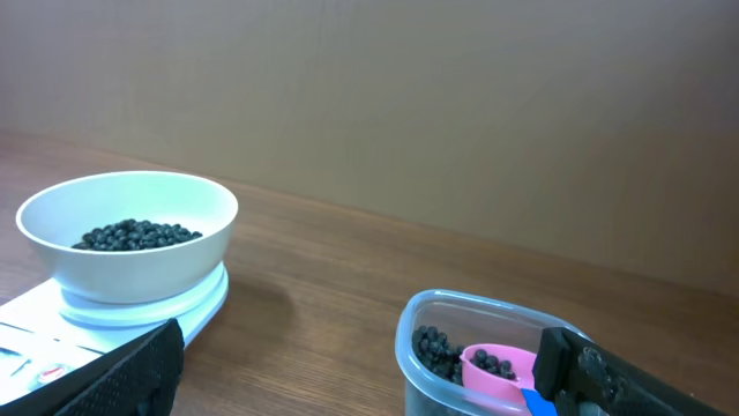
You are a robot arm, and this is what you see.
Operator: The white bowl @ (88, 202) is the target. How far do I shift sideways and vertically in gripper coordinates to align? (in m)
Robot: Left: 0.274 m and down: 0.076 m.
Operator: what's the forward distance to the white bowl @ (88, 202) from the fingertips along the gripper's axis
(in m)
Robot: 0.260 m.
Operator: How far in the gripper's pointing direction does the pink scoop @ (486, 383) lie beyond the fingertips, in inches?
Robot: 4.6 in.
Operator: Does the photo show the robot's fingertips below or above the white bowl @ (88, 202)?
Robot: Below.
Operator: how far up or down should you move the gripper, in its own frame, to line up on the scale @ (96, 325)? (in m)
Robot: Down: 0.137 m.
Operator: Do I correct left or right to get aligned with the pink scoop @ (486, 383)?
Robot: Right.
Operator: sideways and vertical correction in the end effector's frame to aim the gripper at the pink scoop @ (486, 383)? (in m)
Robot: Right: 0.085 m and down: 0.152 m.
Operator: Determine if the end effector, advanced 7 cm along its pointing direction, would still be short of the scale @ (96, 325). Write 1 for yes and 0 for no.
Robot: 1
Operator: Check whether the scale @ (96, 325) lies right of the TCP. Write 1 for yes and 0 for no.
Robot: 0
